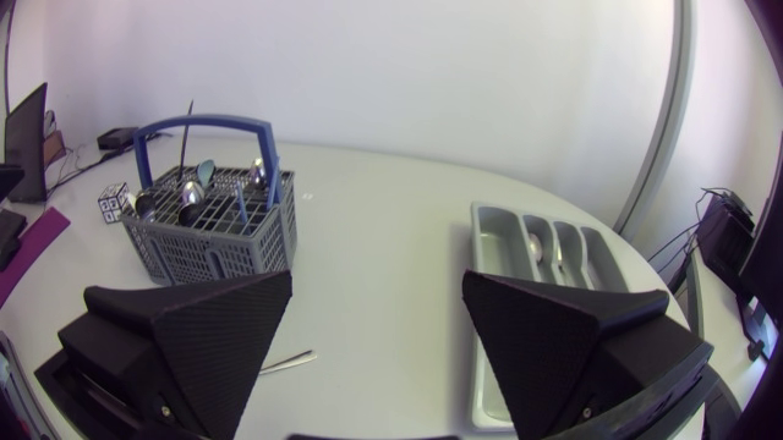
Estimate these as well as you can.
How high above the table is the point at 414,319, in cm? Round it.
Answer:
0 cm
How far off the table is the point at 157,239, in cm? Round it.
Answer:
9 cm
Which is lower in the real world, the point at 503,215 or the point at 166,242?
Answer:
the point at 503,215
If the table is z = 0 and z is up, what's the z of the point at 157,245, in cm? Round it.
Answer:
8 cm
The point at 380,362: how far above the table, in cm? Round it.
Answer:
0 cm
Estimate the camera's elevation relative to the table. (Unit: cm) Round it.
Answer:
29 cm
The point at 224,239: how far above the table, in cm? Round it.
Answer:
12 cm
